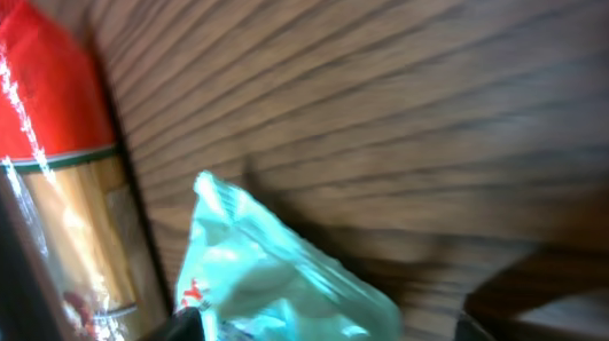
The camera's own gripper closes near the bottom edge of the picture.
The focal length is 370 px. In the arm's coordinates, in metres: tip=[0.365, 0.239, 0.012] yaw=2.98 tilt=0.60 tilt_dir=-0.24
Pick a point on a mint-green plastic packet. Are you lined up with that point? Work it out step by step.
Mint-green plastic packet: at (302, 325)
Where the gripper would land if lowered straight down: (337, 319)
Gap right in the picture ≈ -0.008 m
Gap up in the picture ≈ -0.002 m
Picture right, in the arm's axes = (cos(yaw), sin(yaw)) = (cos(2.98), sin(2.98)) = (-0.987, 0.161)
Picture up, in the arm's axes = (-sin(yaw), cos(yaw)) = (-0.161, -0.987)
Move = gap right × picture right + gap up × picture up = -0.008 × (-0.987, 0.161) + (-0.002) × (-0.161, -0.987) = (0.008, 0.001) m
Goal = tip + move = (0.365, 0.239) + (0.008, 0.001) = (0.373, 0.240) m
Length of the move = √(0.008² + 0.001²) = 0.008 m
Lined up (within 0.02 m)? 0.008 < 0.02, so yes
